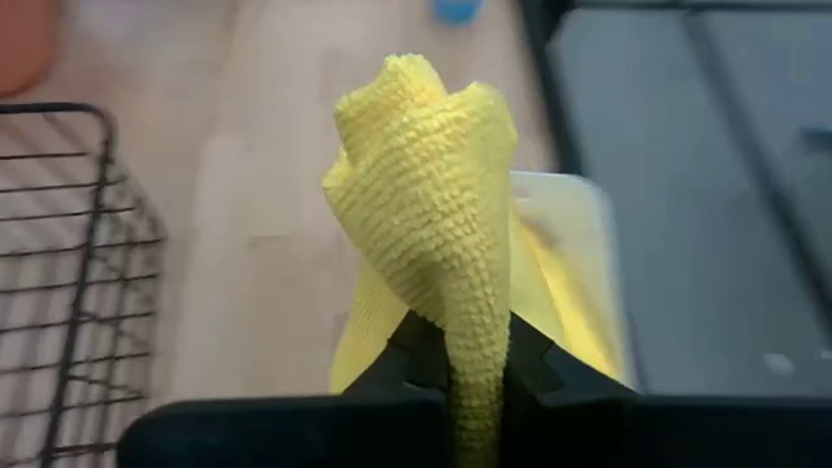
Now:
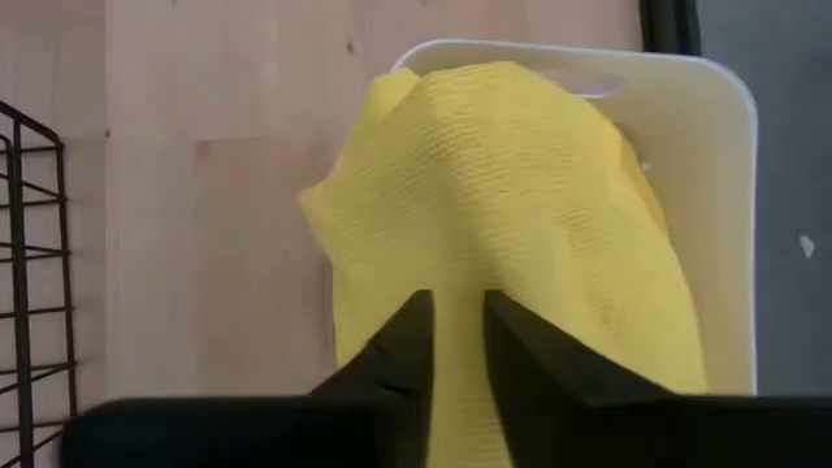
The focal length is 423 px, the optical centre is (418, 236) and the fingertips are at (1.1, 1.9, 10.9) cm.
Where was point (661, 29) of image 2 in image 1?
[563, 158]
